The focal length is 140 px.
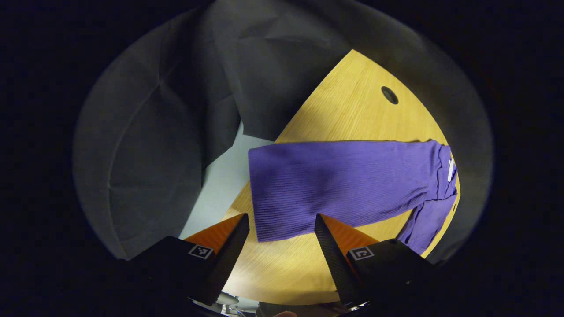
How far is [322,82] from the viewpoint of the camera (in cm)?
20.7

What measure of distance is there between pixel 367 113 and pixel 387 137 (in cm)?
6.6

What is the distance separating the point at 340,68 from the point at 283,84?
9.29 inches

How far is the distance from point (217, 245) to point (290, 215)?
0.355 feet

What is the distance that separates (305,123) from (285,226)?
0.162 meters

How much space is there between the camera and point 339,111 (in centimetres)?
20.3

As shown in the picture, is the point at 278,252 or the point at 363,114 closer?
the point at 278,252

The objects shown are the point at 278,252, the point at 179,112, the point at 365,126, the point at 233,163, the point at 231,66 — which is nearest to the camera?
the point at 278,252

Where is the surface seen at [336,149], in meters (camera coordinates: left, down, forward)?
(-0.079, -0.019, 0.190)

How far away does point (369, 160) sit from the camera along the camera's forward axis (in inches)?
7.89

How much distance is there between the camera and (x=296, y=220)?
16.7cm

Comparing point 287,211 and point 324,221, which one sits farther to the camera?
point 287,211

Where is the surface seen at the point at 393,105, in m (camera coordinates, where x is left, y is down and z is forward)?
(-0.261, -0.150, 0.227)

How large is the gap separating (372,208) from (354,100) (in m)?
0.218

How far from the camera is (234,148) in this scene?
58.7 cm

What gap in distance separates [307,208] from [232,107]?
0.527m

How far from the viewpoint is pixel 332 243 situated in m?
0.088

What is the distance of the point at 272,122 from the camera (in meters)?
0.515

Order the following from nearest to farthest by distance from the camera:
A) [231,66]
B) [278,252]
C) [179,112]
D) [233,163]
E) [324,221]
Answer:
[324,221] → [278,252] → [179,112] → [231,66] → [233,163]

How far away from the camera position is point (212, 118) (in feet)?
1.645

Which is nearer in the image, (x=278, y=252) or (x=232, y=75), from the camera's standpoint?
(x=278, y=252)

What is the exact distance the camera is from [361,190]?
18.9cm

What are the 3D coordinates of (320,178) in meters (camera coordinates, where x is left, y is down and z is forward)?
(-0.051, 0.026, 0.182)
